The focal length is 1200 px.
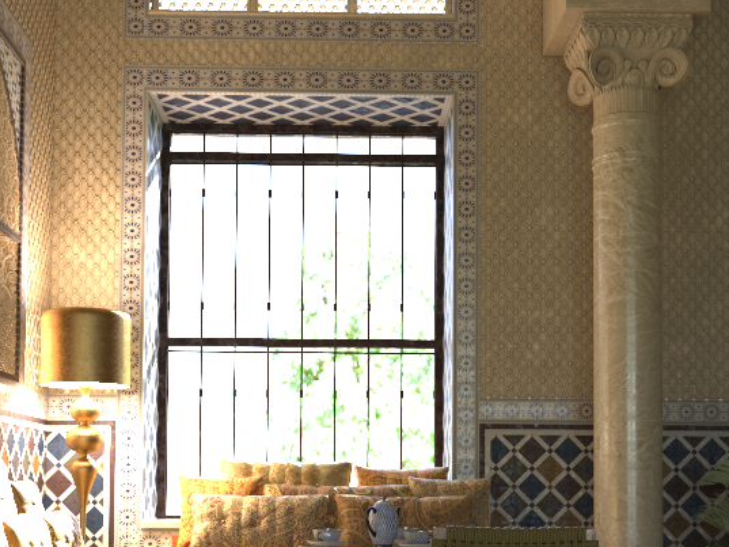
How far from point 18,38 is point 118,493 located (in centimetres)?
395

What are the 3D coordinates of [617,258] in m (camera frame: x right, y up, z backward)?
(2.13, 0.12, -10.24)

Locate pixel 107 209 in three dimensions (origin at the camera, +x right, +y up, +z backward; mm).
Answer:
(-2338, 570, -11109)

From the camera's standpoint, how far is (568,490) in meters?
10.8

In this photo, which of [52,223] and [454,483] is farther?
[52,223]

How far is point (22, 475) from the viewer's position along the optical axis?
9875 millimetres

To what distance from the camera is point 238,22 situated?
11450 mm

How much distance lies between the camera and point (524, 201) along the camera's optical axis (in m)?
11.2

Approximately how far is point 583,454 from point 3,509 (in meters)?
5.53

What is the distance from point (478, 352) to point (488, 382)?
286 mm

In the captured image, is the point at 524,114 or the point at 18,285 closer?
the point at 18,285

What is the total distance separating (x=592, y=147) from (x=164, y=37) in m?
4.06

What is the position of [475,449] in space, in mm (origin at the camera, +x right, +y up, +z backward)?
(1011, -1596, -10805)

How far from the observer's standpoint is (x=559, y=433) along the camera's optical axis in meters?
10.8

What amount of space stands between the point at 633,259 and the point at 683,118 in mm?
1904

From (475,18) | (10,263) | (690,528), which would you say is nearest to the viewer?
(10,263)

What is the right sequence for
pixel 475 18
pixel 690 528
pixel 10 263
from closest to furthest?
pixel 10 263, pixel 690 528, pixel 475 18

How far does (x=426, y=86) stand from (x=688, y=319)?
3224mm

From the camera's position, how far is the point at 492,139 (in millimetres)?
11312

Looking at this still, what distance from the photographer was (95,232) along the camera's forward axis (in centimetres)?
1108

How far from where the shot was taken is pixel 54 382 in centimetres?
974

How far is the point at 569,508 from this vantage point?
10.7 metres

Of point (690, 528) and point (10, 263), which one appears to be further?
point (690, 528)
